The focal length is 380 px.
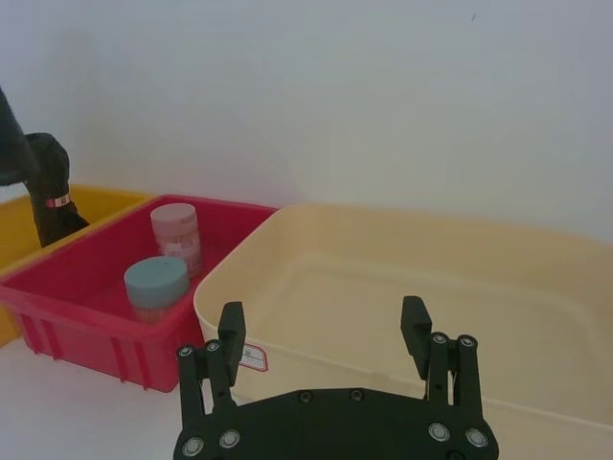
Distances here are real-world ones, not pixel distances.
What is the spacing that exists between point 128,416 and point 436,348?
0.259 meters

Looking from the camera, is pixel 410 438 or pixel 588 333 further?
pixel 588 333

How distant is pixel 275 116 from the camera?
0.443m

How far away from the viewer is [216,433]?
10.3cm

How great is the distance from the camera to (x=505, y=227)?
40.5 centimetres

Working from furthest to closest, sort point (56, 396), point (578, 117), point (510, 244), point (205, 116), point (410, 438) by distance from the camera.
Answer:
point (205, 116) > point (510, 244) > point (578, 117) > point (56, 396) > point (410, 438)

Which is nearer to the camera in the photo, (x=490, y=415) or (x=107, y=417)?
(x=490, y=415)

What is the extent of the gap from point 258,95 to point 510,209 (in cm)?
30.9

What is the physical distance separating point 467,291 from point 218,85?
0.377 metres

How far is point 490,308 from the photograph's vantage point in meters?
0.403

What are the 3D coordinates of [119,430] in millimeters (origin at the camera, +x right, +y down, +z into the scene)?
(-143, 152, 282)

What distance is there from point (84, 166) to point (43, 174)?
0.513ft

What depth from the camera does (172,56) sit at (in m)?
0.447

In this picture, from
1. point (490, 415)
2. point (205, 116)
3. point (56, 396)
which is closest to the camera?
point (490, 415)

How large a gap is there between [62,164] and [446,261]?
45.6 cm

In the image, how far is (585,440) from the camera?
19.2 cm

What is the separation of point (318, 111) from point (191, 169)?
0.198 metres

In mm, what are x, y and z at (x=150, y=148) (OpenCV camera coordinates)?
(-215, -112, 513)

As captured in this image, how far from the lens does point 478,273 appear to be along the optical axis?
43.5 centimetres

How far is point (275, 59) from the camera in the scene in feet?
1.354

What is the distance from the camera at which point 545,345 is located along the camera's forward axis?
1.171 feet

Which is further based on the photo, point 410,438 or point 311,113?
point 311,113

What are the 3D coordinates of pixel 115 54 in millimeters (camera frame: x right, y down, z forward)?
(-241, -220, 466)
